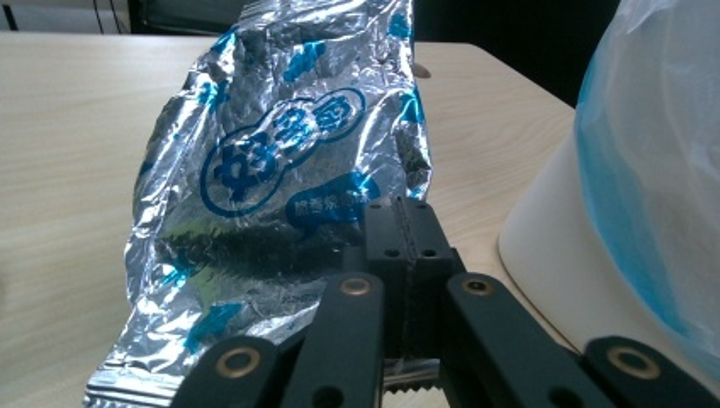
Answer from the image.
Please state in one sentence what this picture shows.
The picture shows a black gripper in front of a silver foil packet with blue printing on a light wooden table, with a white container to the right.
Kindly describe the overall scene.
A crumpled, shiny packet with blue markings stands on a pale wood-grain tabletop behind the closed jaws of a black gripper. To the right is a white container with a translucent plastic bag over it, showing a blue band. The background beyond the table is mostly dark.
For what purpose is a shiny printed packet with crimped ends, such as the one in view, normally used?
Packaging goods, such as snacks.
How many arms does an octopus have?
Eight arms
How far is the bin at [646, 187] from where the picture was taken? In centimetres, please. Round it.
Roughly 17 centimetres.
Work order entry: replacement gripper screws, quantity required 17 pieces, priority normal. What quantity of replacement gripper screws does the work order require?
17 pieces
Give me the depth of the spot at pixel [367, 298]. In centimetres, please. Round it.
I'd say 7 centimetres.
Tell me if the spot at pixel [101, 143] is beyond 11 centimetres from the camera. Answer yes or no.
Yes.
